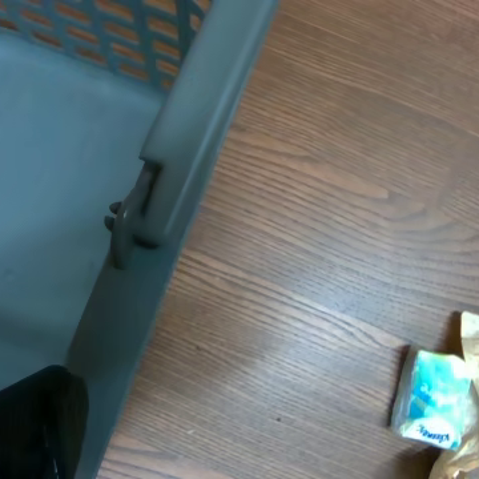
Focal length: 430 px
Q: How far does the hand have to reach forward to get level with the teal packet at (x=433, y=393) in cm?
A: about 19.1 cm
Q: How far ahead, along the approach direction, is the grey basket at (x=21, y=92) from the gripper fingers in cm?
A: about 29.5 cm
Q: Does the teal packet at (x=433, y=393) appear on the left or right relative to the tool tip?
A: right
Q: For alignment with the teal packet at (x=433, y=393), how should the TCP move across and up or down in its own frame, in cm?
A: 12.1 cm to the right, 19.4 cm down
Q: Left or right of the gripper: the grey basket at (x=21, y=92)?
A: left
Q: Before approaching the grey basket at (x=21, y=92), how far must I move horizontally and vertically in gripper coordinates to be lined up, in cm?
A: 21.4 cm to the left, 2.7 cm up
